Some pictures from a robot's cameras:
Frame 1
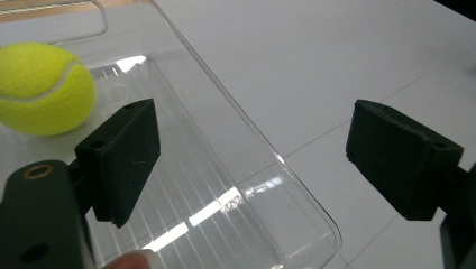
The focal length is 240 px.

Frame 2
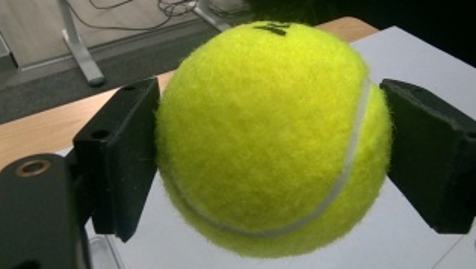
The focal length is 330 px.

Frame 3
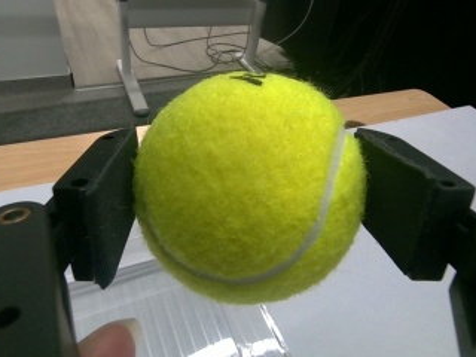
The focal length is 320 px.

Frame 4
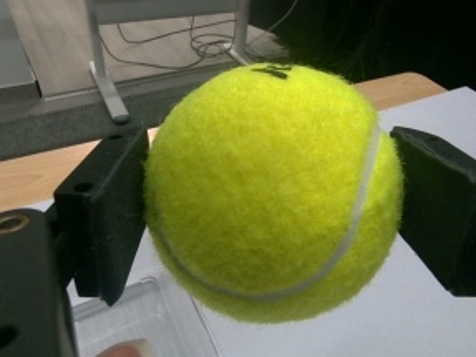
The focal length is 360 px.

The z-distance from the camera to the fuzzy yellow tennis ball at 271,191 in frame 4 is 6 centimeters.
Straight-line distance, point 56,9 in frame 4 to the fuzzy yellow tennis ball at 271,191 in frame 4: 292 centimeters.
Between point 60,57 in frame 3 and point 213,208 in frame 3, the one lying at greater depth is point 60,57 in frame 3.
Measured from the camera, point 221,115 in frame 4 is 6 centimeters away.
